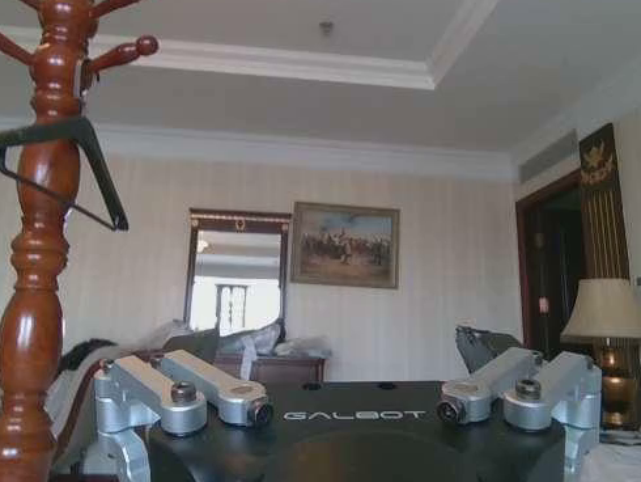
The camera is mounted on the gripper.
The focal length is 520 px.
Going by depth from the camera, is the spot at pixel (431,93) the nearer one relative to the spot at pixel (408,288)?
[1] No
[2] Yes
[2] Yes
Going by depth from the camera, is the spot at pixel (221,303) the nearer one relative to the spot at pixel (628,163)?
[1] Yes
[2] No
[2] No
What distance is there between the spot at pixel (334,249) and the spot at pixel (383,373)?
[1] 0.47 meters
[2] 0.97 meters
[2] 0.97 meters
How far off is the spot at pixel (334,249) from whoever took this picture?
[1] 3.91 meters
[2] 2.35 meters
[1] 3.91 meters
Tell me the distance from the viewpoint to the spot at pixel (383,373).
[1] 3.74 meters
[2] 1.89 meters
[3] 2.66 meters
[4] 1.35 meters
[1] 3.74 meters
